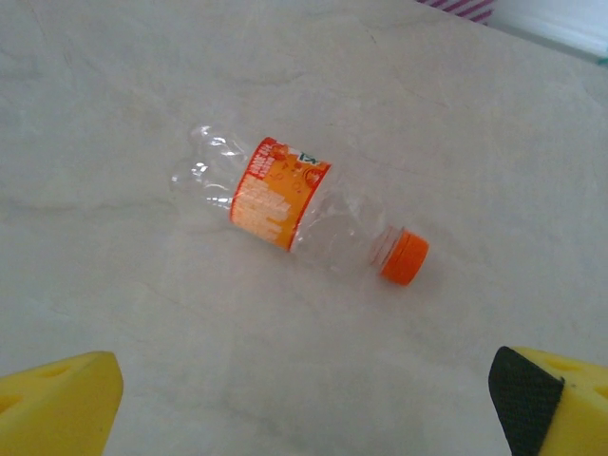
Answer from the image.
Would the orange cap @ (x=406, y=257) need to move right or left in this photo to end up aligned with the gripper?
Left.
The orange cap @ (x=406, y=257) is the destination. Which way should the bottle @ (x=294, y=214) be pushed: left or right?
Right.
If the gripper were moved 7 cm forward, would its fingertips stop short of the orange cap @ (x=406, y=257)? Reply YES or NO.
YES.
